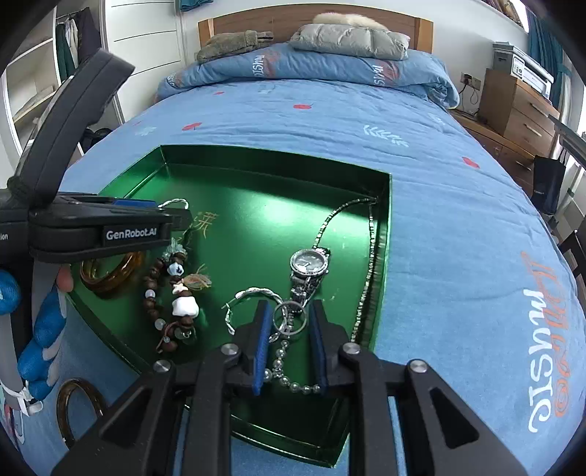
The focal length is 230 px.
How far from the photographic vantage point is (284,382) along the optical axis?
0.349 ft

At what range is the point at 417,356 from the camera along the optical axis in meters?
0.113

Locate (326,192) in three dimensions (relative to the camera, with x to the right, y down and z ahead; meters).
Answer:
(0.036, -0.054, 0.215)

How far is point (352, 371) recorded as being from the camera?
6.9 cm

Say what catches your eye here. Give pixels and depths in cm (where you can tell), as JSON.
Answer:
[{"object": "thin chain", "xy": [370, 257]}, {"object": "bead chain", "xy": [279, 363]}, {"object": "wooden dresser", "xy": [520, 110]}, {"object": "folded quilt", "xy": [311, 66], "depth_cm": 75.1}, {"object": "bedspread", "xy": [458, 227], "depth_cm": 18.7}, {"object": "silver watch", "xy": [308, 263], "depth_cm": 14.2}]

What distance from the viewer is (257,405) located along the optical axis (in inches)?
3.94

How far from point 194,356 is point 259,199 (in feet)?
0.494

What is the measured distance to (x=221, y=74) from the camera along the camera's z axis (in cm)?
84.8

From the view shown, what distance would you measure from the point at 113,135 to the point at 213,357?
853 millimetres

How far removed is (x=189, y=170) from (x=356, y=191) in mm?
204

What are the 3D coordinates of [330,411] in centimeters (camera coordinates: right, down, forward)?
(2.2, 9.0, 9.6)

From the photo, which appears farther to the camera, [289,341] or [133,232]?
[289,341]

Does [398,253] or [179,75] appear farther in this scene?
[179,75]

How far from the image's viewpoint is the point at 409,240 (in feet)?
0.582

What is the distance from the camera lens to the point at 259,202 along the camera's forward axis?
209mm

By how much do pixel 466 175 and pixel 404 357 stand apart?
1.056 feet

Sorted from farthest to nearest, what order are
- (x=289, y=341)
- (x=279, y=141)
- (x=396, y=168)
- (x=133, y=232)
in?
(x=279, y=141) → (x=396, y=168) → (x=289, y=341) → (x=133, y=232)

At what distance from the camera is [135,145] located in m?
0.378
